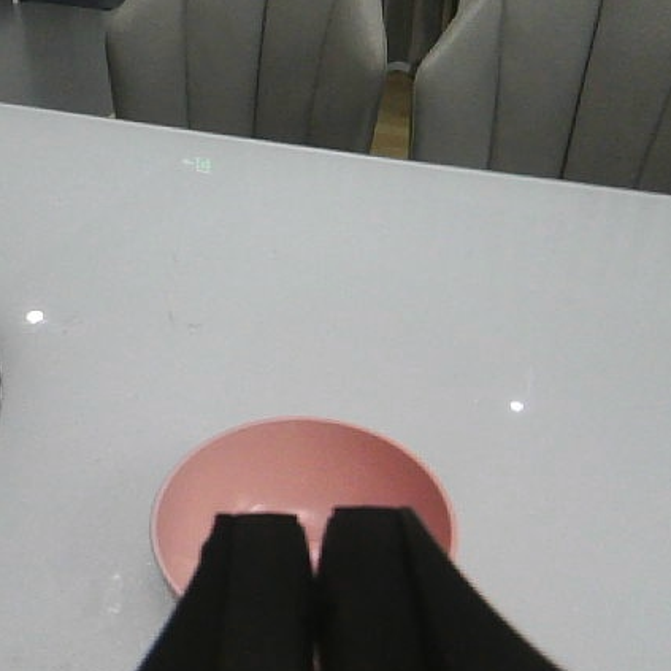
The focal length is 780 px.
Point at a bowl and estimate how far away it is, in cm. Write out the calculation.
Position in the image: (295, 465)
Edges: (153, 517), (433, 476)
Size in pixels = √((433 − 153)² + (517 − 476)²) = 283 px
Actual size ≈ 13.3 cm
Distance = focal length × actual size / size in pixels = 780 × 13.3 / 283 = 36.7 cm
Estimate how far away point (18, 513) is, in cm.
42.3
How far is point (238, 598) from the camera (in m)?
0.09
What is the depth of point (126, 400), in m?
0.51
